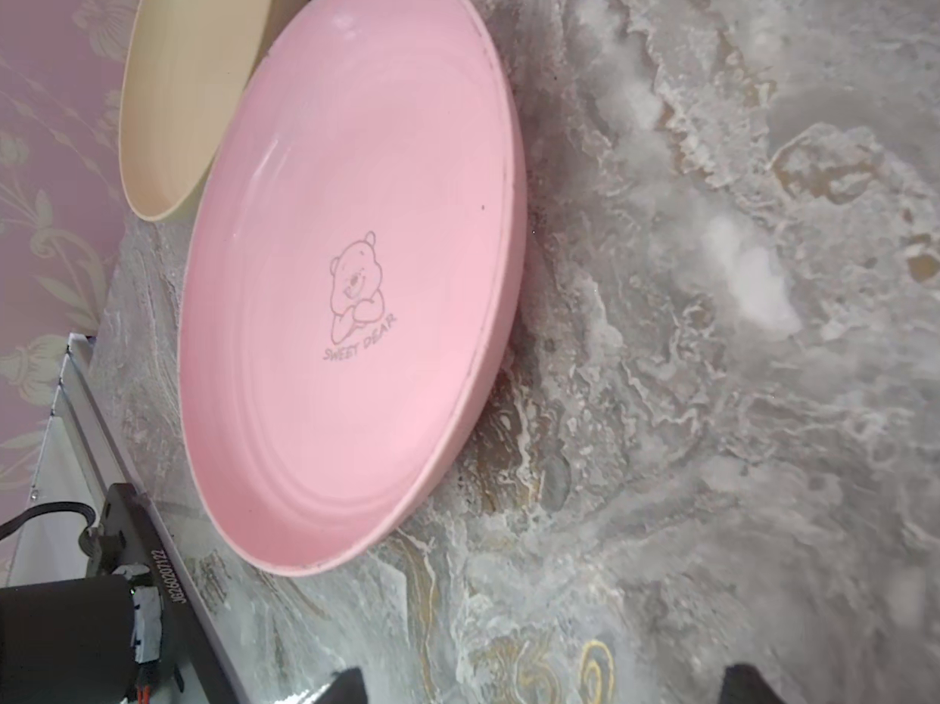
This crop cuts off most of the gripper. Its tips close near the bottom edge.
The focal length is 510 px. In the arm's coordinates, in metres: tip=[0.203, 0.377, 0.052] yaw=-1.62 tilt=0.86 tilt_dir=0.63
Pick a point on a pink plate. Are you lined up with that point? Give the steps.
Pink plate: at (353, 277)
Where the gripper would land if lowered vertically: (635, 651)
Gap right in the picture ≈ -0.114 m
Gap up in the picture ≈ 0.116 m
Picture right, in the arm's axes = (cos(yaw), sin(yaw)) = (cos(-1.62), sin(-1.62)) = (-0.049, -0.999)
Picture up, in the arm's axes = (-sin(yaw), cos(yaw)) = (0.999, -0.049)
Move = gap right × picture right + gap up × picture up = -0.114 × (-0.049, -0.999) + 0.116 × (0.999, -0.049) = (0.121, 0.108) m
Target = tip + move = (0.203, 0.377) + (0.121, 0.108) = (0.324, 0.485) m
Length of the move = √(0.121² + 0.108²) = 0.162 m
Lined up (within 0.02 m)? 0.162 ≥ 0.02, so no
